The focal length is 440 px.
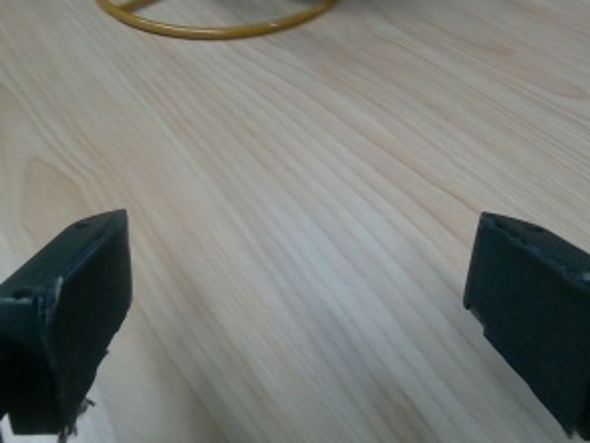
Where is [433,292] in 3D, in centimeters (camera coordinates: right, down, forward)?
(4.4, 2.3, 14.3)

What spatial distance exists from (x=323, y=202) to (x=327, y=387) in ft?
0.22

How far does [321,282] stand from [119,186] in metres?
0.08

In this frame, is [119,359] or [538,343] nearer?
[538,343]

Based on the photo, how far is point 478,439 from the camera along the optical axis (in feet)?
0.39

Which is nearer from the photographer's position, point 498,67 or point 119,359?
point 119,359

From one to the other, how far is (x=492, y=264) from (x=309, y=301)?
0.06m

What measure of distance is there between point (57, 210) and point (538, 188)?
179 mm

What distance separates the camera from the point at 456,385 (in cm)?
12.6

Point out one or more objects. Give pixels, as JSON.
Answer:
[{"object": "ring", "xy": [218, 15]}]

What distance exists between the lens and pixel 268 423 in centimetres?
11.5

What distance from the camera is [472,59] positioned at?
0.739 feet

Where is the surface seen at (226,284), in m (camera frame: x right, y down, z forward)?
(-0.022, 0.020, 0.138)

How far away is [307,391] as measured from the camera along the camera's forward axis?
121 millimetres

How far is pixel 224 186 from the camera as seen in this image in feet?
0.54

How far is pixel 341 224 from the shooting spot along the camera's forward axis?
15.7cm

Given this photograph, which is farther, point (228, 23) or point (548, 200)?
point (228, 23)

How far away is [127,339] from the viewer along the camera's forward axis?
4.91 inches
